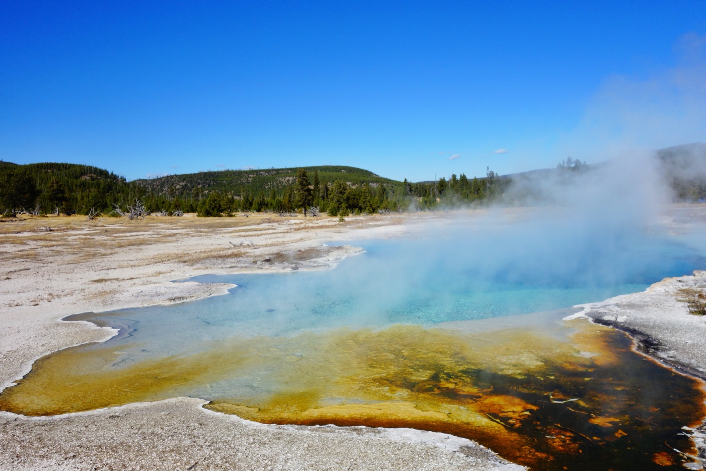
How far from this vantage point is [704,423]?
478cm

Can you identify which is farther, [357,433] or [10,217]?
[10,217]

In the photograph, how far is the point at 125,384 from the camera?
264 inches

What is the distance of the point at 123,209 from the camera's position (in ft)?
226

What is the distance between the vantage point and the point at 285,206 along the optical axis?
68.1 meters

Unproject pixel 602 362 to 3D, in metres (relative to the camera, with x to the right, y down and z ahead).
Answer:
(4.20, 2.13, 6.84)

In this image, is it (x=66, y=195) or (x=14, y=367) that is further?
(x=66, y=195)

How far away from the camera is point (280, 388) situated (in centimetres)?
647

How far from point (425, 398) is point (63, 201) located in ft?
238

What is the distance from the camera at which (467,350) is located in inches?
309

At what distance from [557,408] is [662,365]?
2.59 metres

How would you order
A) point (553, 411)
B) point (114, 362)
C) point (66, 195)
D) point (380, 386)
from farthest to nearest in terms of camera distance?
point (66, 195) > point (114, 362) > point (380, 386) > point (553, 411)

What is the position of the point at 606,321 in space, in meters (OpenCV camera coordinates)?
(5.60, 1.90, 8.99)

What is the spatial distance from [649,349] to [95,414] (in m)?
8.82

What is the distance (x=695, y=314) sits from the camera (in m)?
8.58

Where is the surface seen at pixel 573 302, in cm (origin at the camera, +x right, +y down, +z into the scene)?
(609, 186, 1127)

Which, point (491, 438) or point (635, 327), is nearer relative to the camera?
point (491, 438)

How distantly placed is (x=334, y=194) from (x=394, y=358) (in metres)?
56.3

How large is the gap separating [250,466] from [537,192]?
43523 mm

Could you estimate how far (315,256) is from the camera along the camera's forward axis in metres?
19.9

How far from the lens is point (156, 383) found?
6713 millimetres

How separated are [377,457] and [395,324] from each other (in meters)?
5.63

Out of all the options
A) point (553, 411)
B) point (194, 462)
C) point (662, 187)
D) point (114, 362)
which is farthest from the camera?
point (662, 187)
